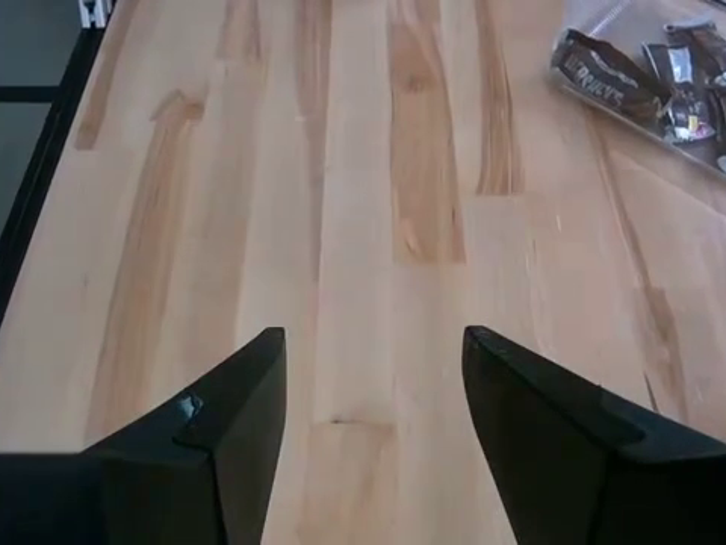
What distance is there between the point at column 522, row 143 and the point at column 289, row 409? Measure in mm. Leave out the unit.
228
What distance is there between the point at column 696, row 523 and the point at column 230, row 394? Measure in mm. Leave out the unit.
58
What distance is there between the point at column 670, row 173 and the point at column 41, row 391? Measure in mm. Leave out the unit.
399
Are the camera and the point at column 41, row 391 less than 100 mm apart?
No
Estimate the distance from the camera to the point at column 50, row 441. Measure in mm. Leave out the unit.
251
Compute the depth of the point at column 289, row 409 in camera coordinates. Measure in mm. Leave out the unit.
258
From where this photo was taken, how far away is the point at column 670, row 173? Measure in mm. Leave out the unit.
322
